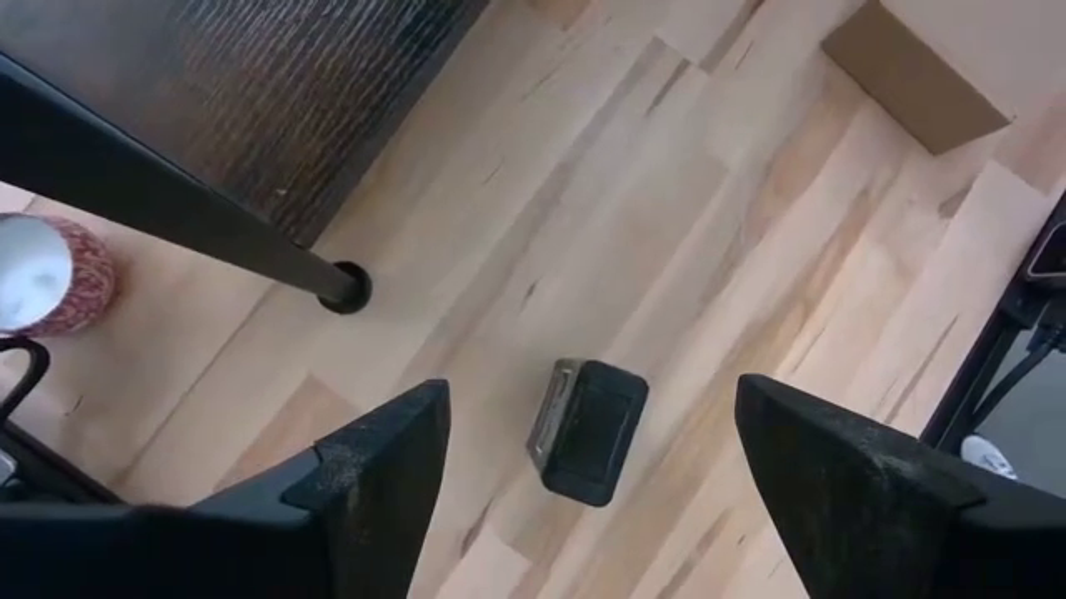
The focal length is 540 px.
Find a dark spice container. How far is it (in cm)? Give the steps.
Pixel: (587, 428)
Endpoints: (561, 494), (606, 365)
Size in pixels = √((606 - 561)² + (494 - 365)²) = 137 px
Actual size ≈ 5.7 cm
Depth = focal length × actual size / size in pixels = 540 × 5.7 / 137 = 22.5 cm
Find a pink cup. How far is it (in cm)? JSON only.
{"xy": [40, 273], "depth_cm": 25.3}
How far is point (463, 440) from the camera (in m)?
0.299
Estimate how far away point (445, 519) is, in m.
0.295
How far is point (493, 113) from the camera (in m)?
0.317
